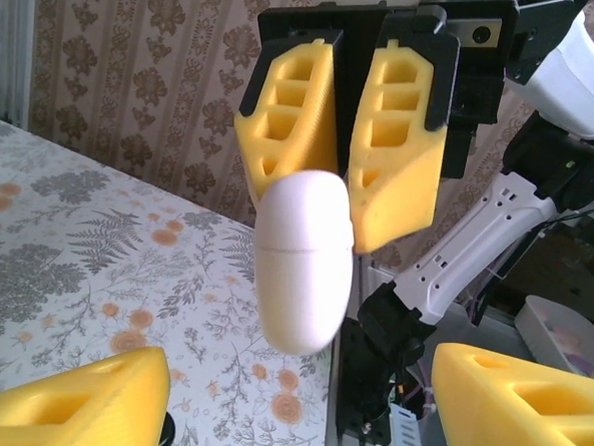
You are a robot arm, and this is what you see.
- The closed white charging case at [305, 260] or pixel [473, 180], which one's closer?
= closed white charging case at [305, 260]
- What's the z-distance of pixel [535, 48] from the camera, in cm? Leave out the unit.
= 23.2
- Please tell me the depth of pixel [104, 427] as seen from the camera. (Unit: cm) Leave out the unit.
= 6.4
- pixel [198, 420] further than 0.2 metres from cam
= yes
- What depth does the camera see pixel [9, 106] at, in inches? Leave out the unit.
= 29.9
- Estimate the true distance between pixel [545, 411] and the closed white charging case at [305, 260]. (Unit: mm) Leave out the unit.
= 52
